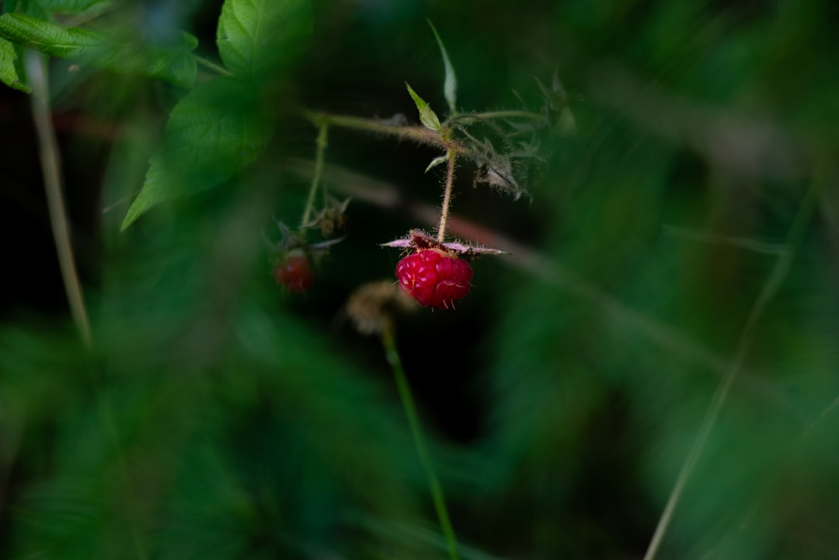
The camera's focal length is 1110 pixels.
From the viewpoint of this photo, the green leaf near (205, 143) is 20 cm away.
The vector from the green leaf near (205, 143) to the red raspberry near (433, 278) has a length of 5 cm.
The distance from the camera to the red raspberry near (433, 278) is 20 cm.
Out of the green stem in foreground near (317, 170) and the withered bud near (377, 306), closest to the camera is the green stem in foreground.
